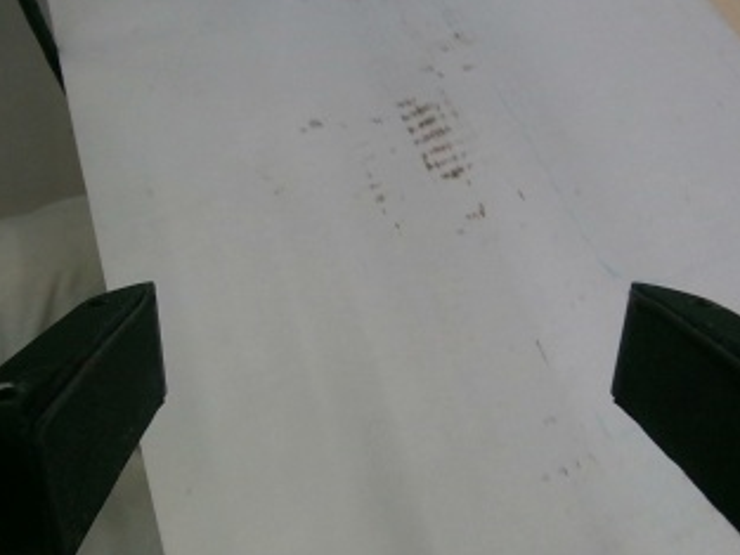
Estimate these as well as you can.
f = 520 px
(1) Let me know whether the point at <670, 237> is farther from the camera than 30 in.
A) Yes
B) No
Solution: B
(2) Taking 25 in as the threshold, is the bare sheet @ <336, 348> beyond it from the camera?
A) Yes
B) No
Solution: B
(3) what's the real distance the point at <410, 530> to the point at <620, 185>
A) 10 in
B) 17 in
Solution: A
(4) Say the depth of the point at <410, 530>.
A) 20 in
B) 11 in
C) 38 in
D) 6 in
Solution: B
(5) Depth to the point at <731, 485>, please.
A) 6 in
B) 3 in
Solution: B
